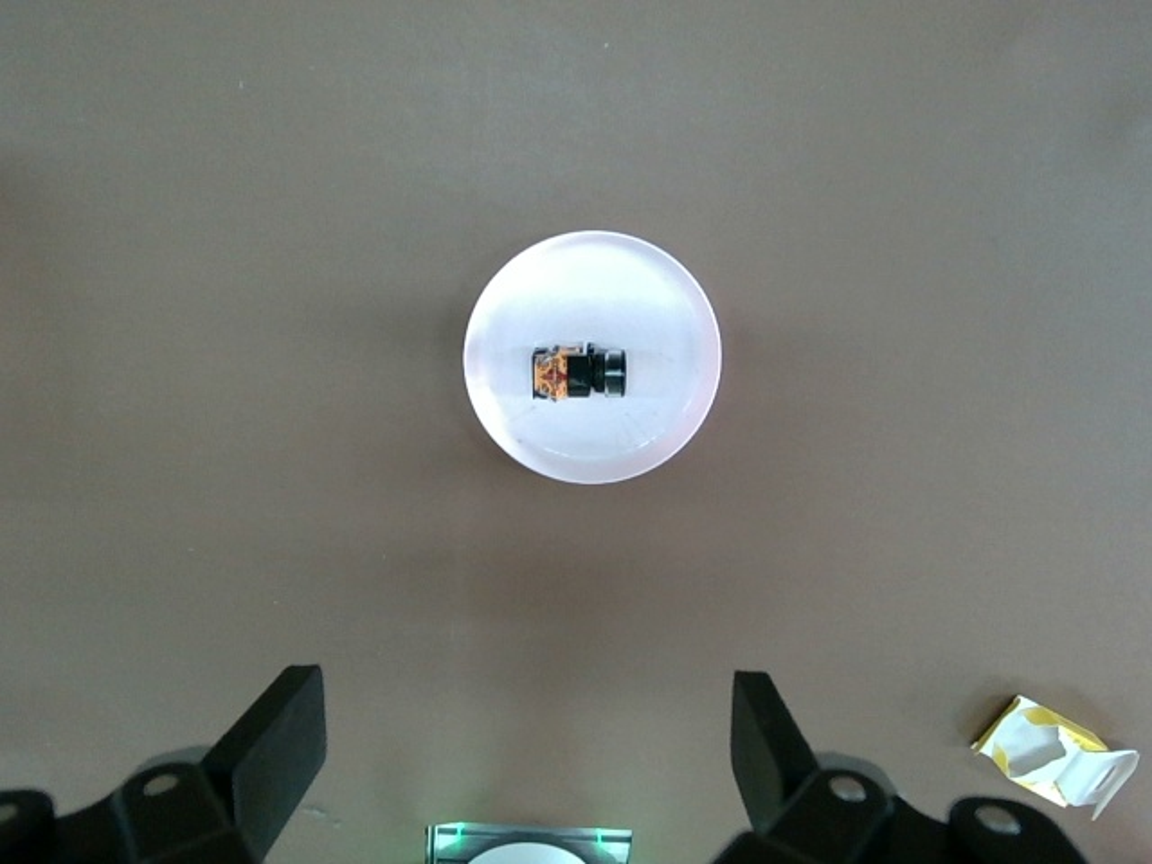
> Sanity check: how long is the crumpled yellow-and-white wrapper really, in mm? Leave out the unit.
133
> Say the depth of the crumpled yellow-and-white wrapper. Measure in mm. Leave out the unit.
622
